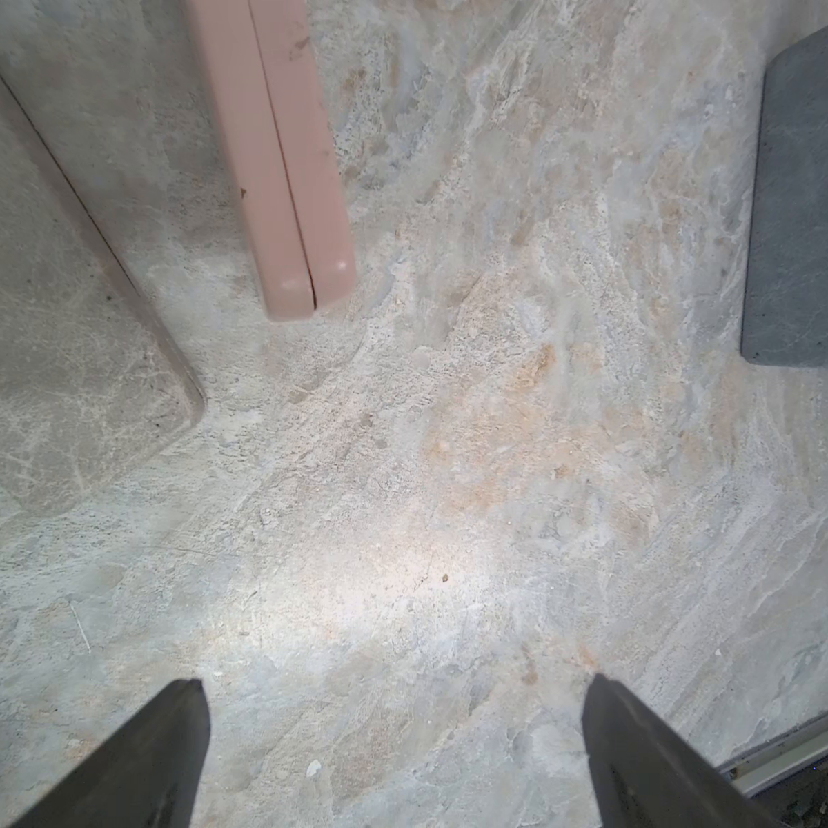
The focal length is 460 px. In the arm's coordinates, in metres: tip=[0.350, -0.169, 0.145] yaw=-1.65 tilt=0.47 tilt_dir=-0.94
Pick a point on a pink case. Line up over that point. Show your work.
Pink case: pixel (253, 36)
Going straight down, the gripper lands at: (300, 500)
Offset right in the image: about -0.017 m
Offset up in the image: about 0.140 m
Image right, in the arm's axes = (cos(yaw), sin(yaw)) = (cos(-1.65), sin(-1.65)) = (-0.079, -0.997)
Image up, in the arm's axes = (-sin(yaw), cos(yaw)) = (0.997, -0.079)
Move = offset right * image right + offset up * image up = -0.017 * (-0.079, -0.997) + 0.140 * (0.997, -0.079) = (0.141, 0.006) m
Goal = tip + move = (0.350, -0.169) + (0.141, 0.006) = (0.491, -0.163) m
Distance to move = sqrt(0.141^2 + 0.006^2) = 0.141 m
Lined up already (within 0.02 m)? 0.141 >= 0.02, so no
